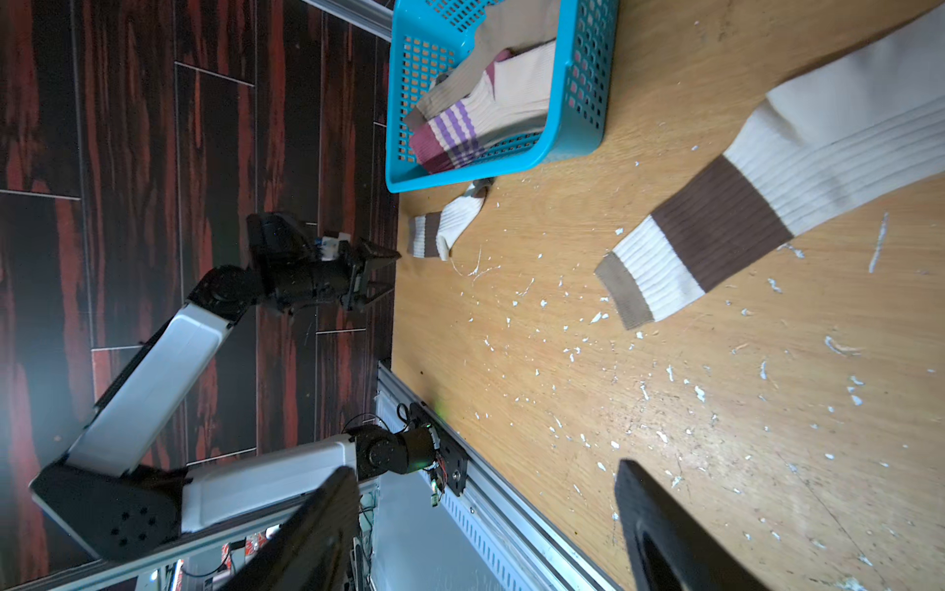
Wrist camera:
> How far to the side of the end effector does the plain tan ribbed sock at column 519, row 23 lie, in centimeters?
Right 4.3 centimeters
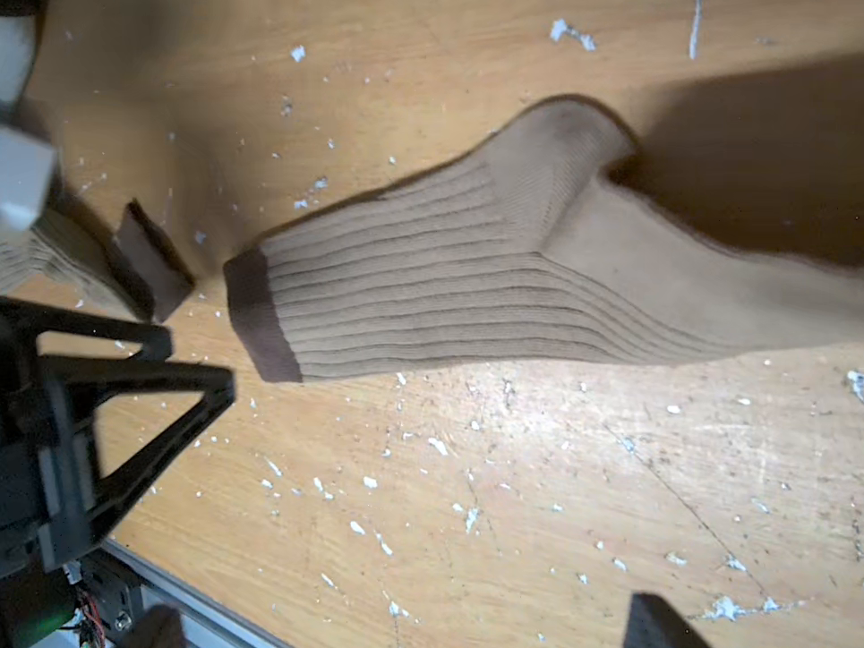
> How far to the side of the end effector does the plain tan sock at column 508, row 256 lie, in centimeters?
Right 4.3 centimeters
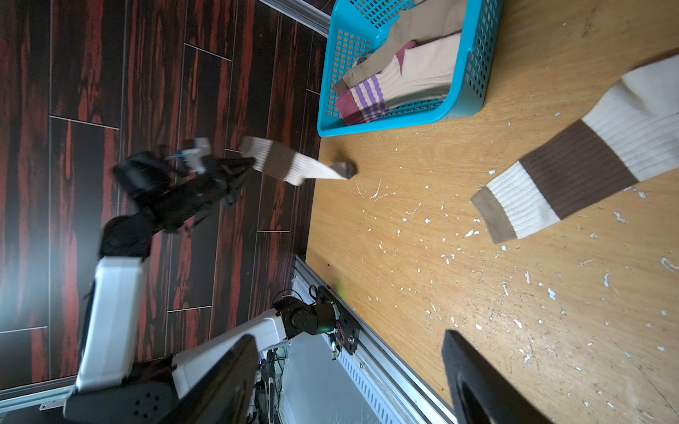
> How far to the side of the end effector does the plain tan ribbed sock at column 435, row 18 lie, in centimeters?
Right 13.3 centimeters
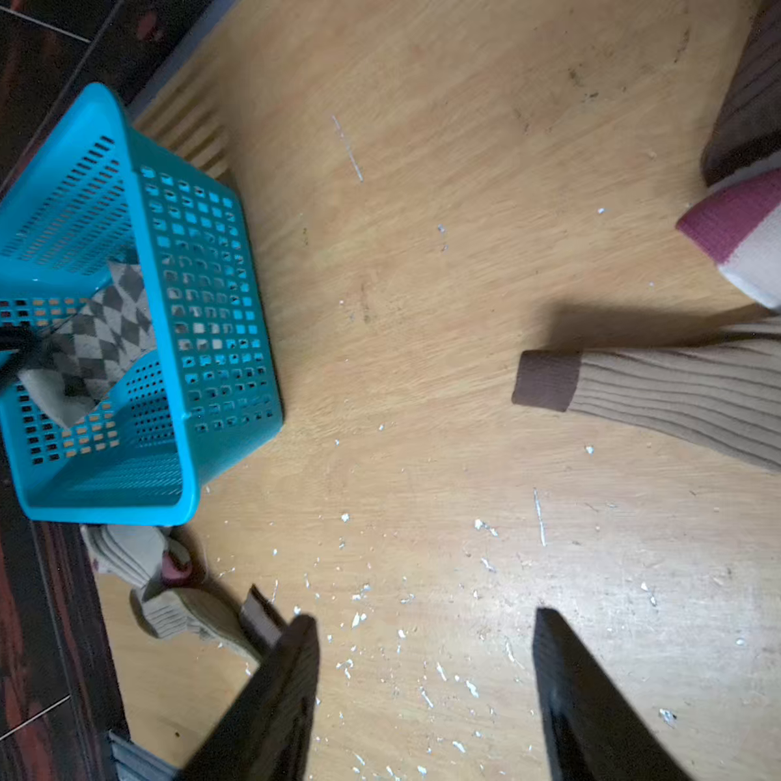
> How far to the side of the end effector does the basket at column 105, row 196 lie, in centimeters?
Left 26.0 centimeters
